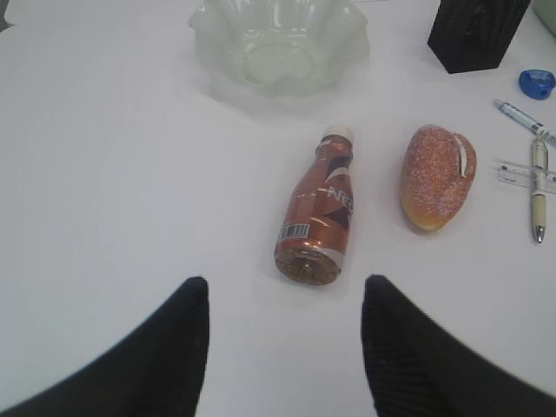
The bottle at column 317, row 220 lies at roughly 34cm from the camera.
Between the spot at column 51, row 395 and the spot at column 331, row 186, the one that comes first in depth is the spot at column 51, row 395.
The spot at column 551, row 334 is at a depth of 35cm.
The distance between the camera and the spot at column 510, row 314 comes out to 36cm.
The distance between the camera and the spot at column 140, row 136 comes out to 48cm.
